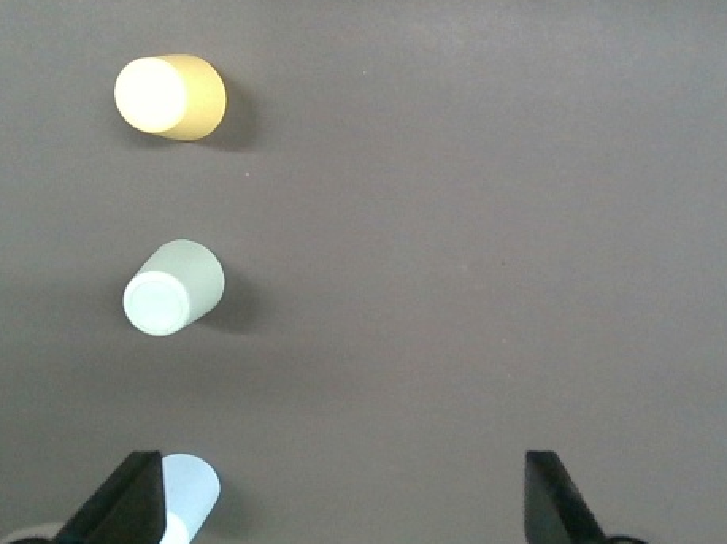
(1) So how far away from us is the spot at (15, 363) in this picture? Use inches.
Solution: ~24.2 inches
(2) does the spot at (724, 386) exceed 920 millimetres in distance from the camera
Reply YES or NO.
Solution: NO
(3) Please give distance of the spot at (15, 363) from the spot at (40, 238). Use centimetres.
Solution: ~13.4 centimetres
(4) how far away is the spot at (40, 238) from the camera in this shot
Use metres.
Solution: ~0.584 metres
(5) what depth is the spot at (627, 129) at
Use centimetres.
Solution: ~55.8 centimetres
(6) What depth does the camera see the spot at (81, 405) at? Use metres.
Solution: ~0.627 metres
